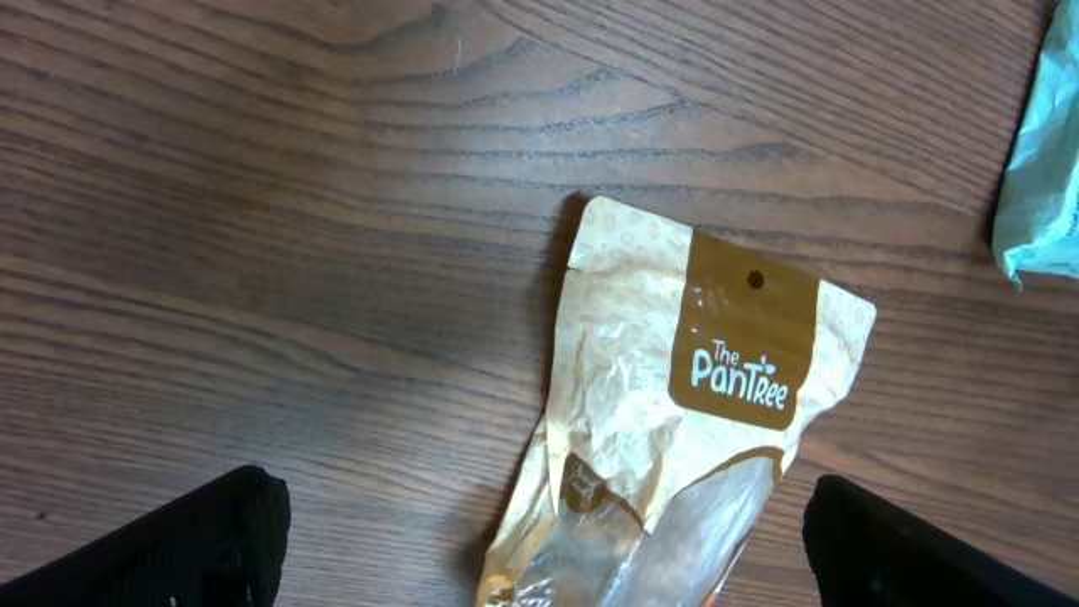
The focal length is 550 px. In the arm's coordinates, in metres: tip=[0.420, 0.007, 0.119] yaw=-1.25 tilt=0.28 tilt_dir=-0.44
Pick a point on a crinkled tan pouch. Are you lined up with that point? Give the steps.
Crinkled tan pouch: at (710, 343)
Spot straight below the gripper: (475, 310)
Gap right in the picture ~ 0.084 m
Gap up in the picture ~ -0.008 m
Picture right, in the arm's axes = (cos(yaw), sin(yaw)) = (cos(-1.25), sin(-1.25)) = (0.315, -0.949)
Picture up, in the arm's axes = (-sin(yaw), cos(yaw)) = (0.949, 0.315)
Move = gap right * picture right + gap up * picture up = 0.084 * (0.315, -0.949) + (-0.008) * (0.949, 0.315) = (0.019, -0.082) m
New position = tip + move = (0.420, 0.007) + (0.019, -0.082) = (0.439, -0.075) m
Length of the move = sqrt(0.019**2 + (-0.082)**2) = 0.084 m
Lined up (within 0.02 m)? 0.084 >= 0.02, so no
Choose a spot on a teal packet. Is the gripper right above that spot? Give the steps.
Teal packet: at (1036, 226)
Spot straight below the gripper: (475, 310)
Gap right in the picture ~ 0.242 m
Gap up in the picture ~ 0.032 m
Picture right, in the arm's axes = (cos(yaw), sin(yaw)) = (cos(-1.25), sin(-1.25)) = (0.315, -0.949)
Picture up, in the arm's axes = (-sin(yaw), cos(yaw)) = (0.949, 0.315)
Move = gap right * picture right + gap up * picture up = 0.242 * (0.315, -0.949) + 0.032 * (0.949, 0.315) = (0.107, -0.220) m
New position = tip + move = (0.420, 0.007) + (0.107, -0.220) = (0.527, -0.213) m
Length of the move = sqrt(0.107**2 + (-0.220)**2) = 0.245 m
Lined up (within 0.02 m)? 0.245 >= 0.02, so no
